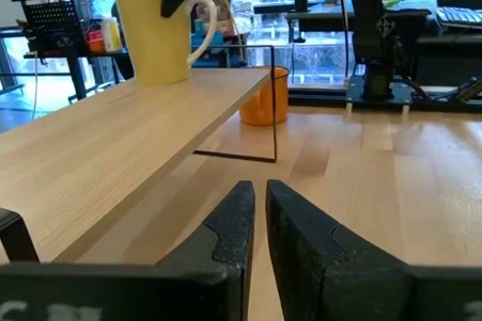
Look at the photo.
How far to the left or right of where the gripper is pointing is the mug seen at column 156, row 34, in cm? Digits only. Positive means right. -9.9
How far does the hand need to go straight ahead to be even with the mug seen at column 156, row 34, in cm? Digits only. 35.7
